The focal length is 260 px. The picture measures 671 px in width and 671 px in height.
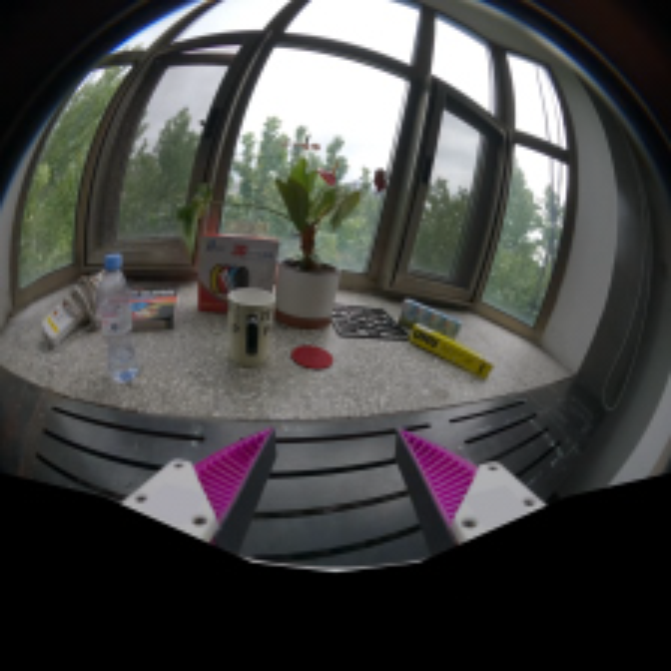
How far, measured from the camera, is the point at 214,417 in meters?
0.335

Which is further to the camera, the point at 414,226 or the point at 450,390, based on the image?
the point at 414,226

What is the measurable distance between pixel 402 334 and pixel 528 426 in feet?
1.433

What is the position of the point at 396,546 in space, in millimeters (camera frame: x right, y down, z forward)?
(67, 233, 208)

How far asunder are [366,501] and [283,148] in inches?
37.86

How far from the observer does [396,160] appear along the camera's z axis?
2.658 ft

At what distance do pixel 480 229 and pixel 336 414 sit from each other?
113.4cm

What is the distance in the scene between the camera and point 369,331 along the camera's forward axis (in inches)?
27.94

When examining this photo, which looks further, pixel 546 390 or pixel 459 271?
pixel 459 271

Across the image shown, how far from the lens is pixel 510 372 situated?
66.3 cm

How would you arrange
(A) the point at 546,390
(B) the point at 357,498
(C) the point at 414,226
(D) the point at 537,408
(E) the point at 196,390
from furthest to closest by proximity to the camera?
(C) the point at 414,226 > (A) the point at 546,390 > (D) the point at 537,408 > (E) the point at 196,390 > (B) the point at 357,498

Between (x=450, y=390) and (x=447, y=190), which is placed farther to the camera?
(x=447, y=190)

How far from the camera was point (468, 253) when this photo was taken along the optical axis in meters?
1.105

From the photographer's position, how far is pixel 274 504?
0.790 ft

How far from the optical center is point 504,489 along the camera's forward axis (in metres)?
0.071

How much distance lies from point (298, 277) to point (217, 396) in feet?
1.064

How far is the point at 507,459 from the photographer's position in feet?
1.138

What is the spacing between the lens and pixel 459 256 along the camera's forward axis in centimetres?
110.9

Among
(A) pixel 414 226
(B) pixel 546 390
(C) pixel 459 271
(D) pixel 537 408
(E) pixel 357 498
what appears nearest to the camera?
(E) pixel 357 498

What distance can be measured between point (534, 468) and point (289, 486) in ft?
1.417

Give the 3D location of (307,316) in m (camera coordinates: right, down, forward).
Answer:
(-0.069, -0.044, 0.624)

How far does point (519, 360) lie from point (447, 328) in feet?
1.170

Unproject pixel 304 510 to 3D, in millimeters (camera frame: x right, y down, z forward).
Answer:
(-36, 199, 245)
